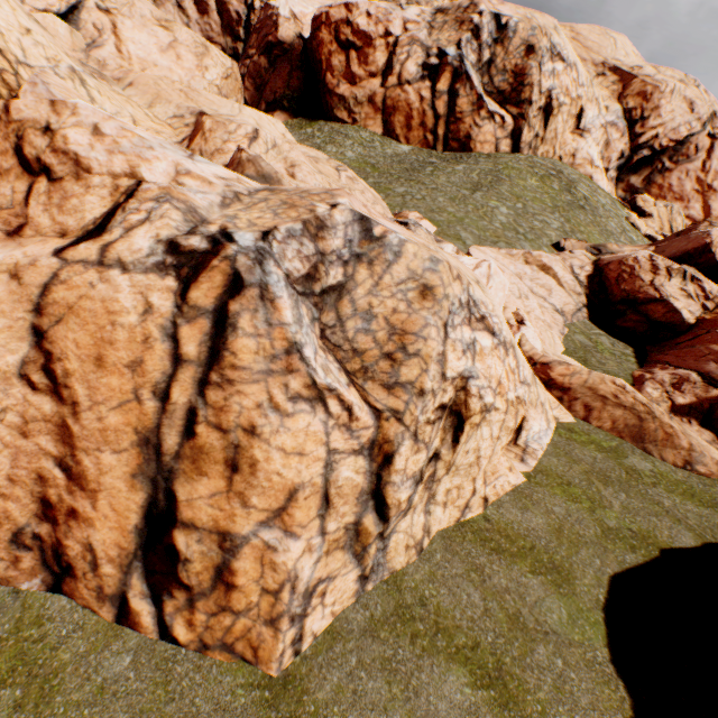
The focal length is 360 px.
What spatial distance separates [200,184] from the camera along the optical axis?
28.1 ft

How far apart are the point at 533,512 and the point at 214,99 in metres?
32.4

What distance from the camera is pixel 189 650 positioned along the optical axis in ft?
23.1

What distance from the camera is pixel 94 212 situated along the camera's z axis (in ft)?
25.4

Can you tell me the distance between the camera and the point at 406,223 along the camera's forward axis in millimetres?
15766

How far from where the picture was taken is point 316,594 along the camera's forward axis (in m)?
7.31

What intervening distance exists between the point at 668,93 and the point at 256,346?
69.9 m

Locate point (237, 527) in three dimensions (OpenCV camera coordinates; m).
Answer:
(-2.32, 3.22, 6.85)

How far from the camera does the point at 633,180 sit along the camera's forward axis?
180 feet

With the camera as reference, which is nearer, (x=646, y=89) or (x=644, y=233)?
(x=644, y=233)

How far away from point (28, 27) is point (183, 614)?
2575 cm

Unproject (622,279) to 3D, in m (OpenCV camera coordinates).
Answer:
(15.84, -4.76, 21.61)

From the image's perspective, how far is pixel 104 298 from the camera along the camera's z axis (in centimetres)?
691

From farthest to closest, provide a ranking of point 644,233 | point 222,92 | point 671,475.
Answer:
point 644,233, point 222,92, point 671,475

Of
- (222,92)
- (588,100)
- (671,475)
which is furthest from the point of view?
(588,100)

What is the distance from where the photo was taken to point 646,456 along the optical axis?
42.3 feet

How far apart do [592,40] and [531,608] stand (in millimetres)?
76740

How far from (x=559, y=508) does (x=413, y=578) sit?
510 cm

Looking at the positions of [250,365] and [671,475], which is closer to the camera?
[250,365]

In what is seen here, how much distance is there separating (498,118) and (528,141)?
16.8ft

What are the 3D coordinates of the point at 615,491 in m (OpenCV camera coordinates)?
(8.17, 4.24, 11.45)

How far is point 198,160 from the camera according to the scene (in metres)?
9.09

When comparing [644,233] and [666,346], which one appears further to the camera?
[644,233]
